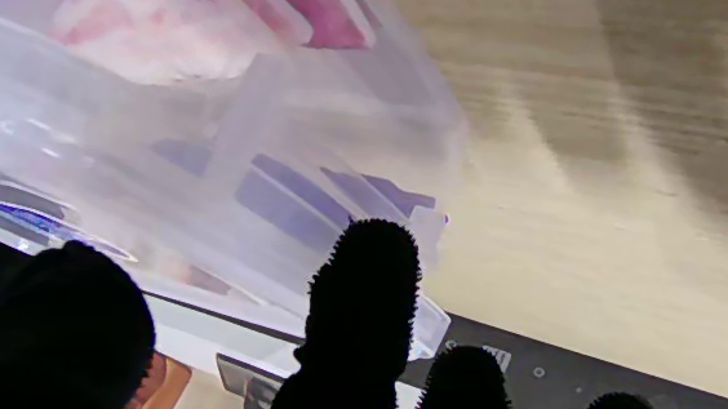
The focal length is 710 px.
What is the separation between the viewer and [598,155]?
0.220 metres

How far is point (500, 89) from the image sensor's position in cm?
20.7

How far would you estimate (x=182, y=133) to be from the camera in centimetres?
12.9

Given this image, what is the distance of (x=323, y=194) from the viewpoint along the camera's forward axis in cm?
15.9

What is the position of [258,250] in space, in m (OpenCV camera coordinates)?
(-0.021, 0.010, 0.145)

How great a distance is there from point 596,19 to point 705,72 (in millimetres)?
28

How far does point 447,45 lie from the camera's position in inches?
7.67

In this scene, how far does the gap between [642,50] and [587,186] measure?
8.6 centimetres

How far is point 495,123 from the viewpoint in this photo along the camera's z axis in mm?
228

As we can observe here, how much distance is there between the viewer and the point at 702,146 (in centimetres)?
19.2

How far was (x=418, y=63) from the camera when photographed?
194 mm

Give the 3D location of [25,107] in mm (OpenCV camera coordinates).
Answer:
(-51, -14, 108)

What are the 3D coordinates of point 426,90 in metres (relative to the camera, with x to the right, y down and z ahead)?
(0.017, -0.031, 0.199)

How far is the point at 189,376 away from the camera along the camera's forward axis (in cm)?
70.8
